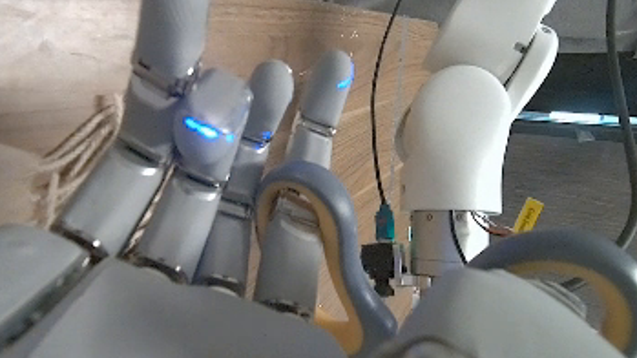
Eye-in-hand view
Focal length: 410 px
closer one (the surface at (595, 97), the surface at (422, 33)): the surface at (422, 33)
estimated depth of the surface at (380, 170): 24.6 inches
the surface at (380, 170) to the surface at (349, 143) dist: 5.1 inches
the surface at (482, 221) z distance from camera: 12.3 inches
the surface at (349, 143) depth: 20.1 inches
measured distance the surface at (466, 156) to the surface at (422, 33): 18.4 inches
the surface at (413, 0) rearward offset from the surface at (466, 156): 39.7 inches
